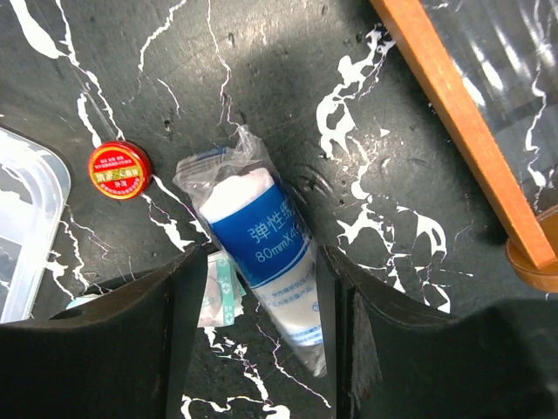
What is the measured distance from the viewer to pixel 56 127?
14.6 cm

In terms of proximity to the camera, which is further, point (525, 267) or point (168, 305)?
point (525, 267)

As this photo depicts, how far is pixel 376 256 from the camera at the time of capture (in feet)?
0.57

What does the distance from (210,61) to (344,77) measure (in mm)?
55

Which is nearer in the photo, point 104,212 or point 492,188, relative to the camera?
point 492,188

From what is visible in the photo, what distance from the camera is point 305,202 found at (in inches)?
6.41

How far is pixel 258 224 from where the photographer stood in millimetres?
132

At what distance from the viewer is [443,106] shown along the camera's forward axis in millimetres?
120

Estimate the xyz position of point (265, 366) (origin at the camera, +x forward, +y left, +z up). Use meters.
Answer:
(0.201, 0.008, -0.090)

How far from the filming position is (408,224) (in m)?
0.17

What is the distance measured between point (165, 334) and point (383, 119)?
0.12 meters

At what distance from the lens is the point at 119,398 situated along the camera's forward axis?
0.226 feet

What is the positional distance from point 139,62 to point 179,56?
1.6 centimetres

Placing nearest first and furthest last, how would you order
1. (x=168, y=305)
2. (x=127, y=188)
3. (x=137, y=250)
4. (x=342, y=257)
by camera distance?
(x=168, y=305) → (x=342, y=257) → (x=127, y=188) → (x=137, y=250)

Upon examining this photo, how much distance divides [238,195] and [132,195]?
53mm

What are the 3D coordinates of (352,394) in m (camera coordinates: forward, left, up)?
(0.094, -0.020, -0.050)

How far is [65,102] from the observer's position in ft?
0.47
